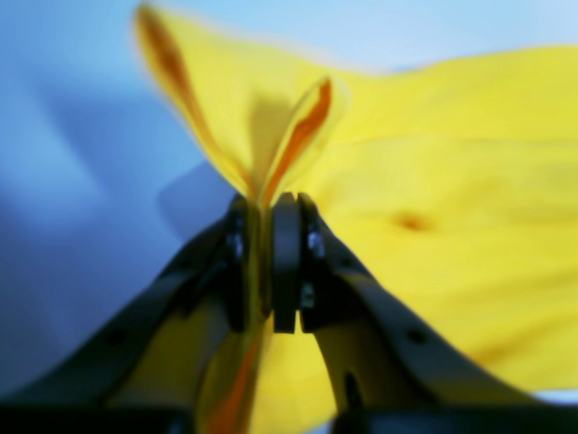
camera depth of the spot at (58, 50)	22 cm
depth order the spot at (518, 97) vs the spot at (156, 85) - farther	The spot at (156, 85)
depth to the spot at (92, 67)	22 cm
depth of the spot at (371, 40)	20 cm
